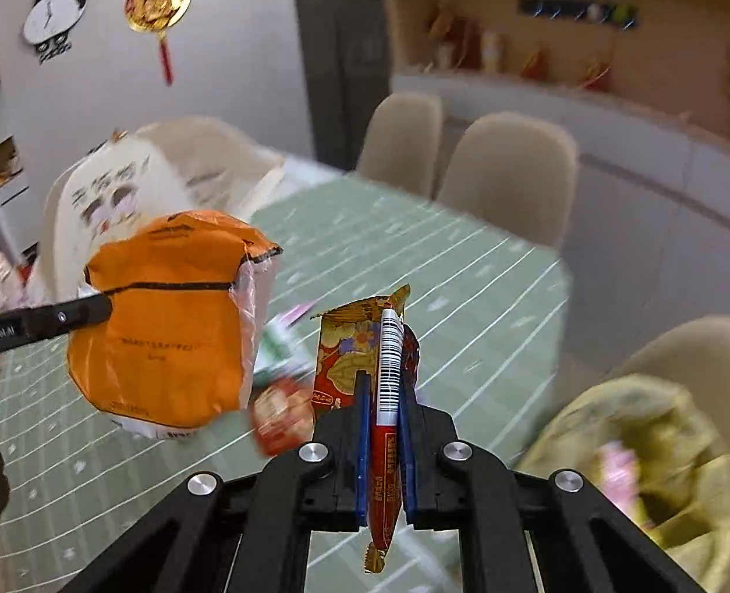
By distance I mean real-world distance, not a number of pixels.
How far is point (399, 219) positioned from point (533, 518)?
602 millimetres

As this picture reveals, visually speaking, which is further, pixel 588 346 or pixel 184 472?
pixel 588 346

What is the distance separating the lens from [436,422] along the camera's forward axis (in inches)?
3.70

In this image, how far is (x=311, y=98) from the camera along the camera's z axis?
2.00 m

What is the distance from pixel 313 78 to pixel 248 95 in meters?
0.40

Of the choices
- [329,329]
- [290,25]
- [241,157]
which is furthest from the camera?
[290,25]

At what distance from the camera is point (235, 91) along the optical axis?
1.78 metres

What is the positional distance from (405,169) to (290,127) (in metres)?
1.24

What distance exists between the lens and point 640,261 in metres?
0.88

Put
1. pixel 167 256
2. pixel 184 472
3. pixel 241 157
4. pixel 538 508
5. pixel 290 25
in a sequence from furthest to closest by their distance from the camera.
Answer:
pixel 290 25
pixel 241 157
pixel 184 472
pixel 167 256
pixel 538 508

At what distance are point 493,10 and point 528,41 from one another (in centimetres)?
22.2

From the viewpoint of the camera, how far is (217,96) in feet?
5.71

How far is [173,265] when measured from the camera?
19.4 cm

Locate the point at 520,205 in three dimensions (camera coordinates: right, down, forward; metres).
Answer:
(0.401, -0.237, 0.852)

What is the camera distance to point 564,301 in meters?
0.43

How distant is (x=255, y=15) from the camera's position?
1571mm

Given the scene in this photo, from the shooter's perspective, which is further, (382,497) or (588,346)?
(588,346)

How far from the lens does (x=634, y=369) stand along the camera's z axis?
353mm

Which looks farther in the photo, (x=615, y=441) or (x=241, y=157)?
(x=241, y=157)

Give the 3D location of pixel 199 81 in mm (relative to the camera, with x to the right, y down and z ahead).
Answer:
(-954, -1218, 1627)

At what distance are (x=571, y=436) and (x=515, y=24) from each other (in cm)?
151.5

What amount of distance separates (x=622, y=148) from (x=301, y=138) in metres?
1.93

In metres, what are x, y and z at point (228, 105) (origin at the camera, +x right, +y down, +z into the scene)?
(-0.820, -1.129, 1.809)
